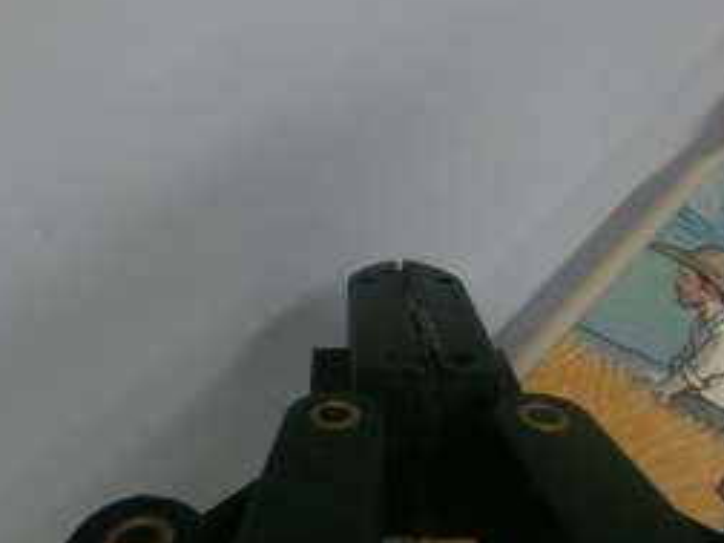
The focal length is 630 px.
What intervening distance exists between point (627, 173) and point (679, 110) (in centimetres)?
2.1

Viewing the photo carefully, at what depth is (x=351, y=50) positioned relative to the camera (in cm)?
14.7

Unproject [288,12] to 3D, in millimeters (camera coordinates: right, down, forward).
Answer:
(-18, -63, 151)

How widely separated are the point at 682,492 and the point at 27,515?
0.11m

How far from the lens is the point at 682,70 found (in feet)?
0.47

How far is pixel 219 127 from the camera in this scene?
0.458ft

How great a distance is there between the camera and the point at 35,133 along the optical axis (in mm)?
140

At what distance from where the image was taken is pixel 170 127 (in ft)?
0.46

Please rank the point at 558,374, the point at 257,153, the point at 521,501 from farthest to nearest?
1. the point at 257,153
2. the point at 558,374
3. the point at 521,501

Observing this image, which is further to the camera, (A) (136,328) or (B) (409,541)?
(A) (136,328)

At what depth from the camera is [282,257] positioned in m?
0.13

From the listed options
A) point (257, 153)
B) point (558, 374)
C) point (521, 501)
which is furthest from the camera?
point (257, 153)

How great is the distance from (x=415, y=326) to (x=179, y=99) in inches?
3.47

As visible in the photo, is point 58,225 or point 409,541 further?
point 58,225

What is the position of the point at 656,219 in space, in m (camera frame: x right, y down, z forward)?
(0.061, -0.011, 0.130)

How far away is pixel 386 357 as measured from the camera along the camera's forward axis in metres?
0.08

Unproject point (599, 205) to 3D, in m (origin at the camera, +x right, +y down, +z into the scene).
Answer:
(0.049, -0.014, 0.131)

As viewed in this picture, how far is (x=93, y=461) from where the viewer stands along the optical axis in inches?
4.47

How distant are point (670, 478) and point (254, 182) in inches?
3.72

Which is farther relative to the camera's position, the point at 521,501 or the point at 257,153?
the point at 257,153

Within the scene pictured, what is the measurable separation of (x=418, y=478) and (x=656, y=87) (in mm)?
109

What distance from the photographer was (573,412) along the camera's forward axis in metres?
0.07

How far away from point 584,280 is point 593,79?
4.9 centimetres
